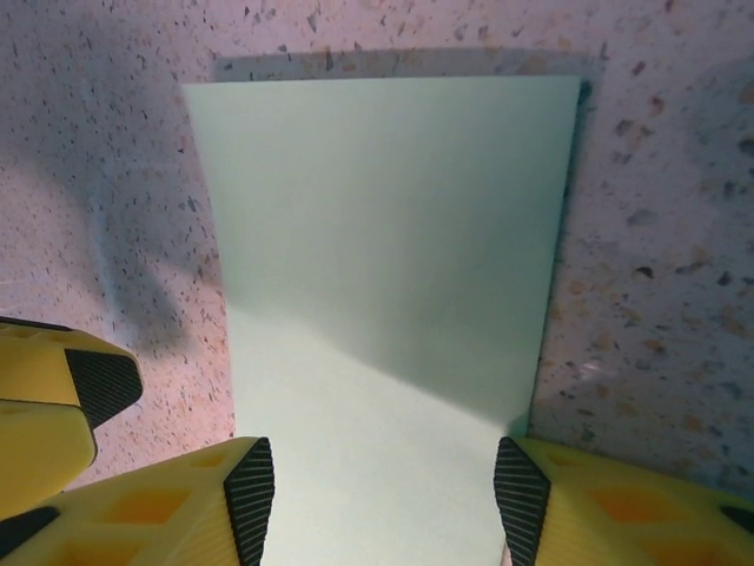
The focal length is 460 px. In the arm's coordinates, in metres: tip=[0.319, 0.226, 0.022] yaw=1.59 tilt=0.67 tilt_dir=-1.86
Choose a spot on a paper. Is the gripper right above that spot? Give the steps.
Paper: pixel (385, 209)
Where the gripper would land: (424, 426)
Offset right in the picture: about -0.009 m
Offset up in the picture: about 0.048 m
Picture right, in the arm's axes = (cos(yaw), sin(yaw)) = (cos(1.59), sin(1.59)) = (-0.019, 1.000)
Picture up, in the arm's axes = (-sin(yaw), cos(yaw)) = (-1.000, -0.019)
Move = offset right * picture right + offset up * picture up = -0.009 * (-0.019, 1.000) + 0.048 * (-1.000, -0.019) = (-0.048, -0.010) m
New position = tip + move = (0.319, 0.226) + (-0.048, -0.010) = (0.271, 0.216) m
Distance to move = sqrt((-0.048)^2 + (-0.010)^2) = 0.049 m
Lined up (within 0.02 m)? 0.049 >= 0.02, so no
